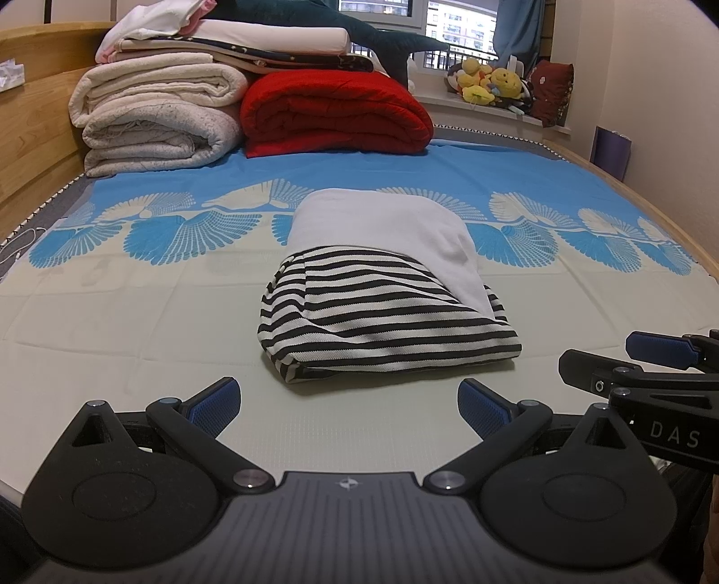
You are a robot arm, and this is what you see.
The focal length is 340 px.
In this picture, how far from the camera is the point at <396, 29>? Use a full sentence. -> The camera is separated from the point at <396, 29> by 1.675 m.
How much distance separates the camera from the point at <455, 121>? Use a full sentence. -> Seen from the camera, the point at <455, 121> lies at a depth of 1.328 m.
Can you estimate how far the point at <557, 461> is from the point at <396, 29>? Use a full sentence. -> In the real scene, the point at <396, 29> and the point at <557, 461> are separated by 2.470 m, point to point.
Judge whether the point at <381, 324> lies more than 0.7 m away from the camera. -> Nope
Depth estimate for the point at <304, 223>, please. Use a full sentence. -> From where the picture was taken, the point at <304, 223> is about 0.402 m away.
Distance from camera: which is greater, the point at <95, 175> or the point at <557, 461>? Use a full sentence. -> Looking at the point at <95, 175> and the point at <557, 461>, the one further back is the point at <95, 175>.
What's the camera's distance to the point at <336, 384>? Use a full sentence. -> The z-distance from the camera to the point at <336, 384> is 0.321 m.
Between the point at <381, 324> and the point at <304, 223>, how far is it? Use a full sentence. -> Going straight from the point at <304, 223> to the point at <381, 324> covers 0.173 m.
